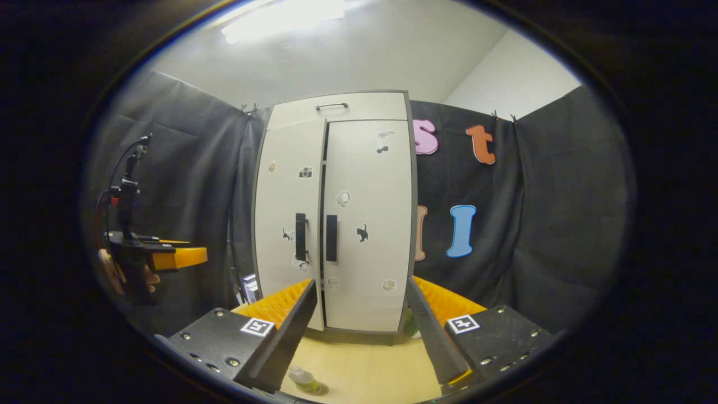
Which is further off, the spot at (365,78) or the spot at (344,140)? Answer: spot at (365,78)
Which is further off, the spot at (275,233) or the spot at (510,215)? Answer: spot at (510,215)
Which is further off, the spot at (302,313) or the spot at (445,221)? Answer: spot at (445,221)
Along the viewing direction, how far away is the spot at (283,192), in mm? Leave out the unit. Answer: 500
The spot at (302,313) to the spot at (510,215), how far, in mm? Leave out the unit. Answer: 1160
